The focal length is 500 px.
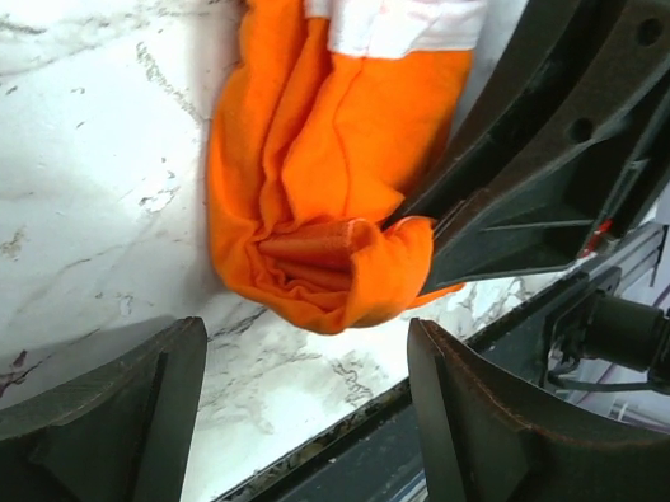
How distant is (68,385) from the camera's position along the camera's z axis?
9.1 cm

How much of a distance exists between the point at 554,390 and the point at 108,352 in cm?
43.0

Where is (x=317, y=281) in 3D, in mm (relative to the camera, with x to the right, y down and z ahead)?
(-5, 9, 148)

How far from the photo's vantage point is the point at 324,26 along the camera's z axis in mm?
142

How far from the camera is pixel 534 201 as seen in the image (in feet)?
0.623

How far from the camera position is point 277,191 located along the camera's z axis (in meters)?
0.147

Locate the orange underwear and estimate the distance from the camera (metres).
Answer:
(324, 148), 0.150 metres

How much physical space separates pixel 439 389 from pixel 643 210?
0.141m

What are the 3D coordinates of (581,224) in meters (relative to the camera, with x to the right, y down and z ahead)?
(0.096, -0.010, 0.194)

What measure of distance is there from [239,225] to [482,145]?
0.323 feet

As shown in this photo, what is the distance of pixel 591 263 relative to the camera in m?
0.495

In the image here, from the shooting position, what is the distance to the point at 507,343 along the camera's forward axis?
0.367 m

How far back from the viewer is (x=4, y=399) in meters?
0.120

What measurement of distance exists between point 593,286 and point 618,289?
130 mm

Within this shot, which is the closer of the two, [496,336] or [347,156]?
[347,156]

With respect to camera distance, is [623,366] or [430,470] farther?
[623,366]

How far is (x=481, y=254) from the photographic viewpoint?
196 mm

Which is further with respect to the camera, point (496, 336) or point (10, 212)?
point (496, 336)
